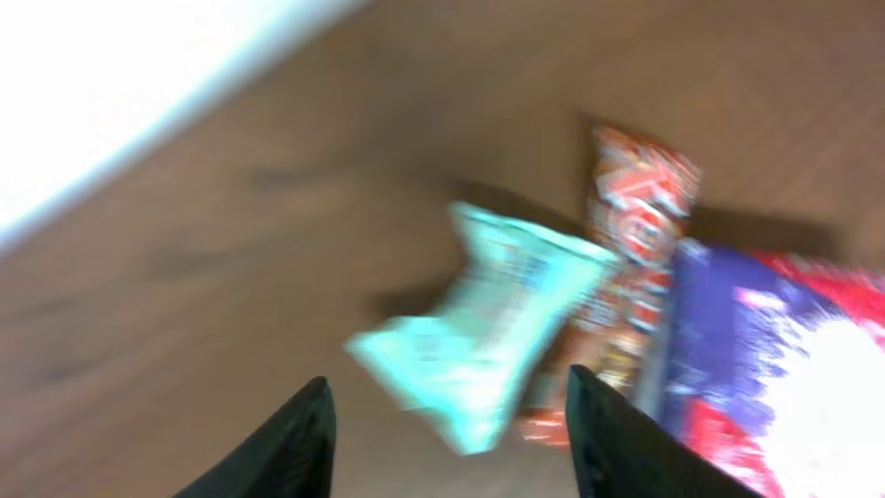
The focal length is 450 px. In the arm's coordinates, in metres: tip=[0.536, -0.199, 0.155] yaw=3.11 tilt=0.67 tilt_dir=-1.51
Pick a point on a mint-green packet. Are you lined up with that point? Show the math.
Mint-green packet: pixel (452, 357)
Going straight down, the gripper lands at: (456, 380)
Error right in the picture ~ -0.001 m
Error up in the picture ~ 0.011 m
Picture right, in the arm's axes = (cos(yaw), sin(yaw)) = (cos(3.11), sin(3.11)) = (-1.000, 0.032)
Picture up, in the arm's axes = (-sin(yaw), cos(yaw)) = (-0.032, -1.000)
Move = error right * picture right + error up * picture up = -0.001 * (-1.000, 0.032) + 0.011 * (-0.032, -1.000) = (0.001, -0.011) m
Goal = tip + move = (0.536, -0.199) + (0.001, -0.011) = (0.537, -0.210) m
Distance to move = sqrt(0.001**2 + (-0.011)**2) = 0.011 m
Lined up (within 0.02 m)? 0.011 < 0.02, so yes
